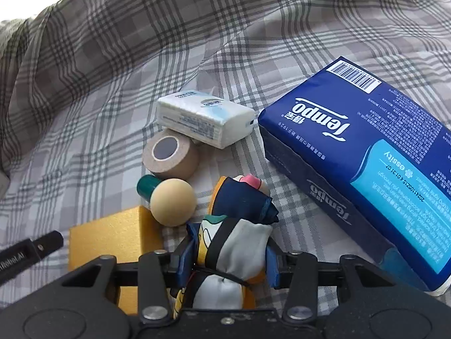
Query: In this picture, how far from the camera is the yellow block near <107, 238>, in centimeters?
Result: 17.9cm.
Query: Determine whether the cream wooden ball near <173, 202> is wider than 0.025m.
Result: Yep.
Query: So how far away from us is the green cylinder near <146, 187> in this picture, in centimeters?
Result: 20.8cm.
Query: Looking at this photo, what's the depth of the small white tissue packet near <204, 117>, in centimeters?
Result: 18.9cm.
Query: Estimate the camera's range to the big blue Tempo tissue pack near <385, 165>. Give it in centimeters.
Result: 12.0cm.
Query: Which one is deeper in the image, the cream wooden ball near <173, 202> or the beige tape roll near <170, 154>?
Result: The beige tape roll.
